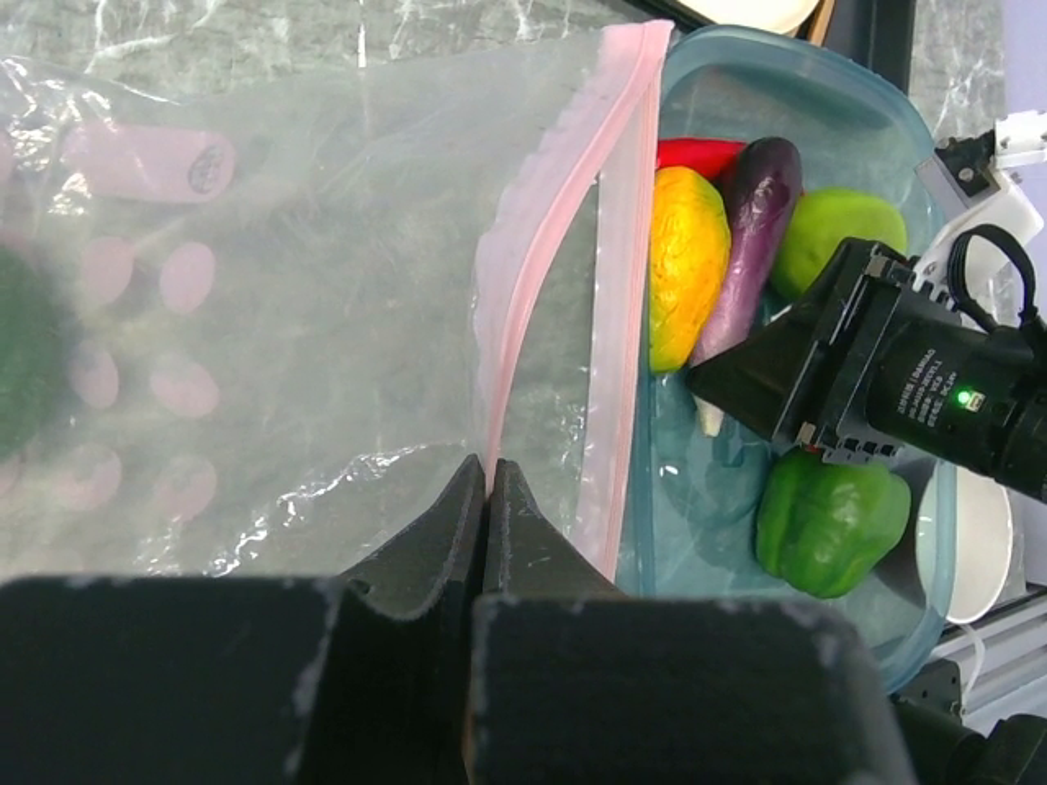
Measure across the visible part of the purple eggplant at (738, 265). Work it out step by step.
Real span ≈ 13.3 cm
Edges: (708, 359), (781, 138)
Span in pixels = √((781 − 708)² + (359 − 138)²) = 233 px
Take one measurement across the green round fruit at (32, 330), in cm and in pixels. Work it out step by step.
Real span ≈ 6.6 cm
Edges: (32, 270), (32, 437)
Span in pixels = 437 − 270 = 167 px
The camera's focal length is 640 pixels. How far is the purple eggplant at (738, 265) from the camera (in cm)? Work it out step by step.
Distance from the camera = focal length × real span / span in pixels = 640 × 13.3 / 233 = 36.5 cm
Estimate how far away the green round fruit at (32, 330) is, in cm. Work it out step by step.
Distance from the camera = focal length × real span / span in pixels = 640 × 6.6 / 167 = 25.3 cm
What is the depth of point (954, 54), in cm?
55.0
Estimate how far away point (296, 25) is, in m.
0.298
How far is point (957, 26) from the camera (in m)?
0.552
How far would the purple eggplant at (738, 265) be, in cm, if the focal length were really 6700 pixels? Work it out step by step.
Distance from the camera = focal length × real span / span in pixels = 6700 × 13.3 / 233 = 382.4 cm
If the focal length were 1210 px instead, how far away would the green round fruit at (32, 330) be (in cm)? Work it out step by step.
Distance from the camera = focal length × real span / span in pixels = 1210 × 6.6 / 167 = 47.8 cm
